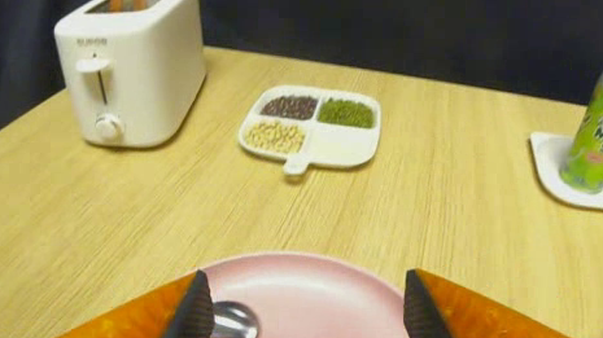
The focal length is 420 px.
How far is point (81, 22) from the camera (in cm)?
39.0
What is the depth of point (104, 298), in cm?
28.1
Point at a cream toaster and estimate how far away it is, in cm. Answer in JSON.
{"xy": [130, 67], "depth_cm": 41.1}
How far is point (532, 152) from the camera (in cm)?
49.2
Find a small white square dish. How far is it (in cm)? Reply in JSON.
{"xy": [554, 167], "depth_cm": 45.0}
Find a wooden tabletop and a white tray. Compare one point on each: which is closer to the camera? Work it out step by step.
Wooden tabletop: at (92, 222), depth ≈ 36.0 cm
White tray: at (311, 127), depth ≈ 50.9 cm
Compare the depths: 36.0 < 50.9
Closer to the camera: wooden tabletop
